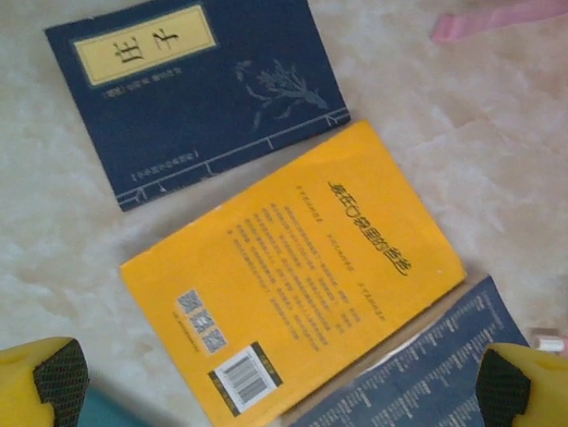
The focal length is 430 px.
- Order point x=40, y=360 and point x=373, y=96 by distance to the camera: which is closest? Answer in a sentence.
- I'd say point x=40, y=360.
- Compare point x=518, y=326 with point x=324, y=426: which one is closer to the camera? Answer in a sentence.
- Point x=324, y=426 sits closer.
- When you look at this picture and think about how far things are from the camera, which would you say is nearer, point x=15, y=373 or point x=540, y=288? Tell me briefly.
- Point x=15, y=373, it seems.
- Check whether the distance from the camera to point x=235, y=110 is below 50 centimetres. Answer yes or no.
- yes
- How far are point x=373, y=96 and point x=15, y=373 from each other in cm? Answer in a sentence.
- The distance is about 32.3 centimetres.
